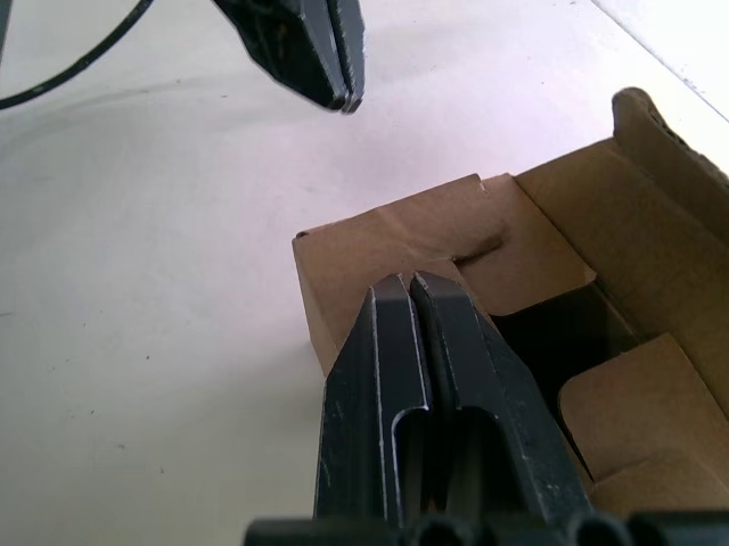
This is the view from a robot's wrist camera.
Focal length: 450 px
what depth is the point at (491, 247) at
Roughly 4.5 inches.

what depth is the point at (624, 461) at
Roughly 3.1 inches.

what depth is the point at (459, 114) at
Roughly 8.3 inches.

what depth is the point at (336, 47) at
Roughly 4.2 inches.

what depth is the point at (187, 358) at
Roughly 5.7 inches.

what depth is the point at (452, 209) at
Roughly 4.7 inches.

